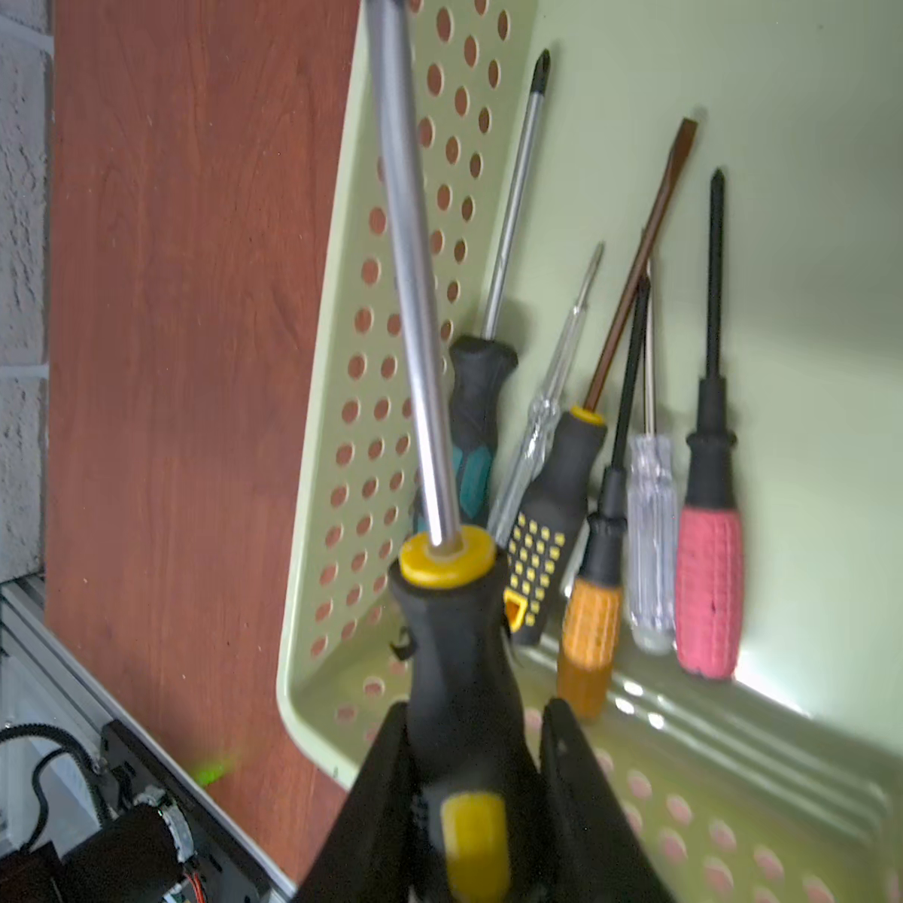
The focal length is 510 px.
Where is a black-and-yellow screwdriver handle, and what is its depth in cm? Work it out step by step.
Position in the image: (484, 804)
Opposite edges: (407, 720), (522, 711)
Size in pixels = √((522 − 407)² + (720 − 711)²) = 115 px
True size ≈ 1.7 cm
Depth = focal length × true size ÷ size in pixels = 510 × 1.7 ÷ 115 = 7.5 cm
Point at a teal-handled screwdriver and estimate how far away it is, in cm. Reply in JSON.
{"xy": [484, 359], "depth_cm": 19.9}
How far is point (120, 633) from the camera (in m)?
0.411
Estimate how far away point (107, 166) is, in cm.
34.1
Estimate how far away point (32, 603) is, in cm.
50.7
